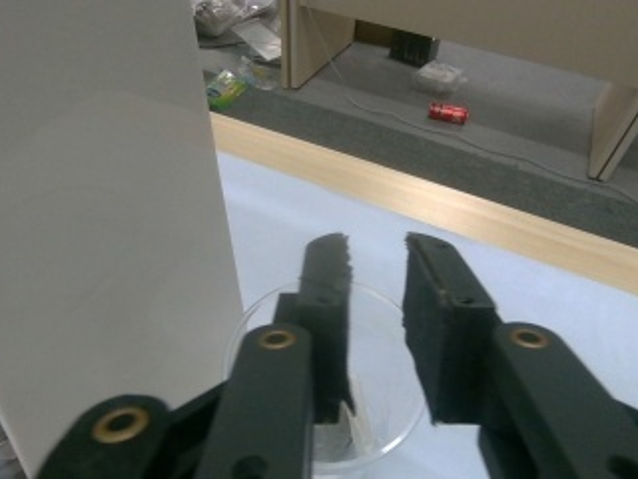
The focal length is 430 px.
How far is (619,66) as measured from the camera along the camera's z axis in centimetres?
118.3

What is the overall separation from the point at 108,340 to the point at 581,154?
5.681 ft

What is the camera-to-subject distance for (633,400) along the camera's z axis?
0.783 ft

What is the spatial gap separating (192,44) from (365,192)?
265 mm

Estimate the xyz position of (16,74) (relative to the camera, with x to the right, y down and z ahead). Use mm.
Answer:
(-58, -32, 85)

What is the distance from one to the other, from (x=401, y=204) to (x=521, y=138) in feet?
4.596

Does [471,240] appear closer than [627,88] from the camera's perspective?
Yes

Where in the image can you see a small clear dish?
(377,410)

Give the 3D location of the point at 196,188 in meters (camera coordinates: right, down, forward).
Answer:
(-0.042, -0.018, 0.152)

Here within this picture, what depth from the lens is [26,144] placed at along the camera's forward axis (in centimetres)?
9.1

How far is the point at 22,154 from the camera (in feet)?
0.299

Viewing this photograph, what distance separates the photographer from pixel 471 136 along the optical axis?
60.90 inches

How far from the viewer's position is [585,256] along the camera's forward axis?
33.9cm

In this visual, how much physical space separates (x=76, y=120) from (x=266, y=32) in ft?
6.451

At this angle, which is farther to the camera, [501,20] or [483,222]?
[501,20]

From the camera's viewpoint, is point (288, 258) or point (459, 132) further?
point (459, 132)

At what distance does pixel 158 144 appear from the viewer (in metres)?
0.128

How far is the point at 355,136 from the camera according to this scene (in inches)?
59.68
